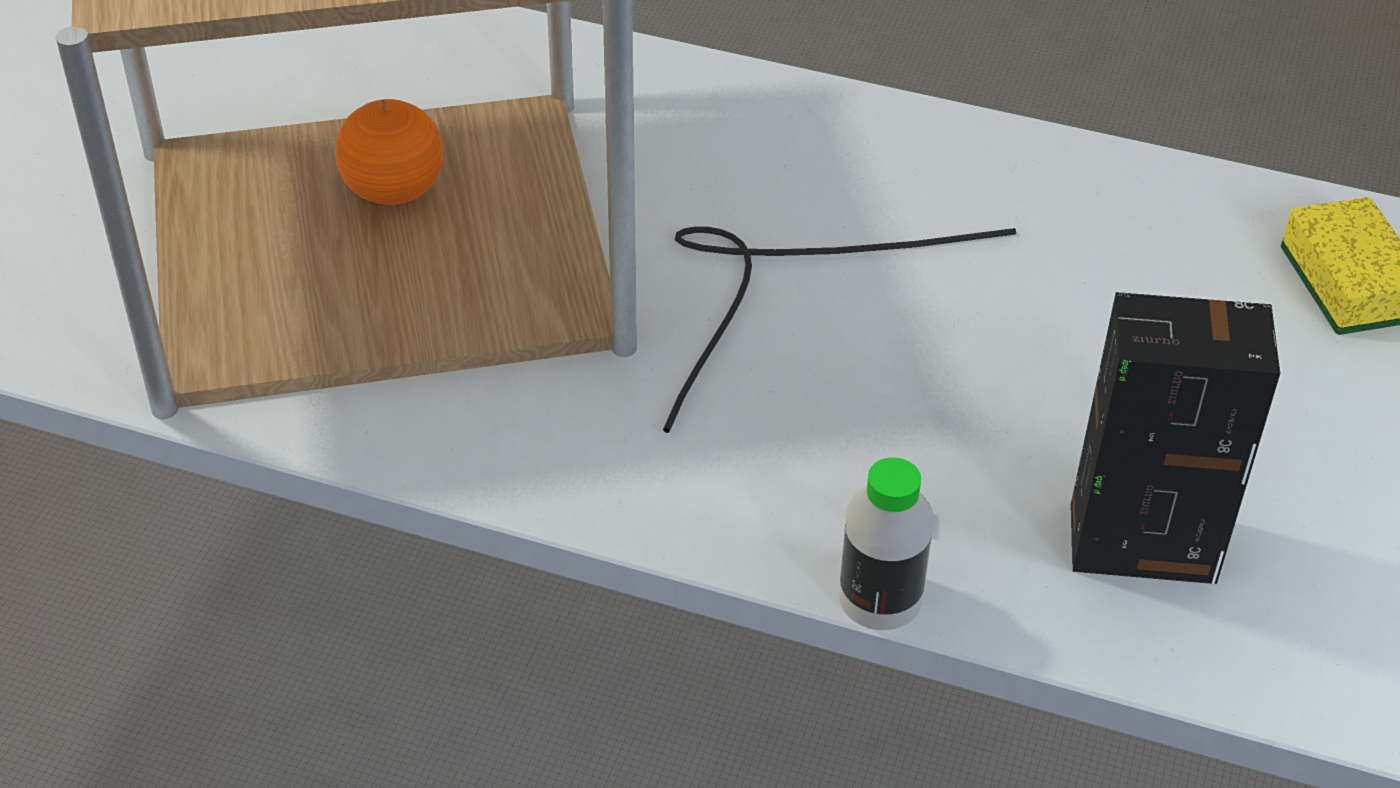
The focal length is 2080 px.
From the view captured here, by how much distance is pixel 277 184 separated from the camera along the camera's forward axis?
1486 mm

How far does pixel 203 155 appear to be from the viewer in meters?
1.508

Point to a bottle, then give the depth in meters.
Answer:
(886, 547), 1.176 meters

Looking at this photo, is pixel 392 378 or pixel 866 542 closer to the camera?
pixel 866 542

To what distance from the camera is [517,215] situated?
4.809 feet

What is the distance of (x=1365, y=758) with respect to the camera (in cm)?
117.1

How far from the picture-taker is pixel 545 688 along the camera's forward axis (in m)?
2.170

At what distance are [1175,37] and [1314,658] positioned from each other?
1.908 m

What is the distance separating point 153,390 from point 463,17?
1.542 ft

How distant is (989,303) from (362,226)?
1.442 feet

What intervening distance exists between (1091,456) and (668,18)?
1.890 m

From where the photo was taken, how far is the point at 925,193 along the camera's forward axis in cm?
150.7

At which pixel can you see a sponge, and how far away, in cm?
(1347,262), 140.6 cm

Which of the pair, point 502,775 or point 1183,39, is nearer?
point 502,775

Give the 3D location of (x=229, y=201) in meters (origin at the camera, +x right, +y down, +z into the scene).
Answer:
(-0.333, -0.136, 1.473)

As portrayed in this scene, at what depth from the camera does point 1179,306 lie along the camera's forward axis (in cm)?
116.1

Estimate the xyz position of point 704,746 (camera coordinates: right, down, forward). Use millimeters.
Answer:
(5, 360, 2122)

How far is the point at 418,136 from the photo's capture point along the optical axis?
143.2cm

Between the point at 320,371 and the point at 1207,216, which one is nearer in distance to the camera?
the point at 320,371
